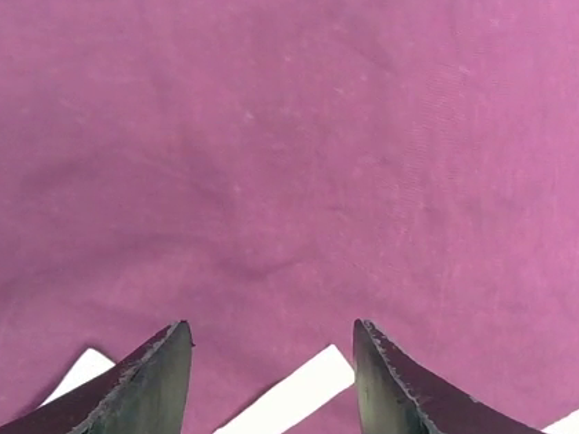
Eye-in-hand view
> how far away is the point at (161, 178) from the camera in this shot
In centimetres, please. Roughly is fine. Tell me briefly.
It's roughly 21 cm from the lens.
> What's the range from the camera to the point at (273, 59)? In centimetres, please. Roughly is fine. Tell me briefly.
21 cm, roughly.
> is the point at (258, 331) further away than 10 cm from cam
Yep
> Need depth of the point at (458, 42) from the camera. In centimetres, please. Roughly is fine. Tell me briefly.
About 24 cm from the camera.
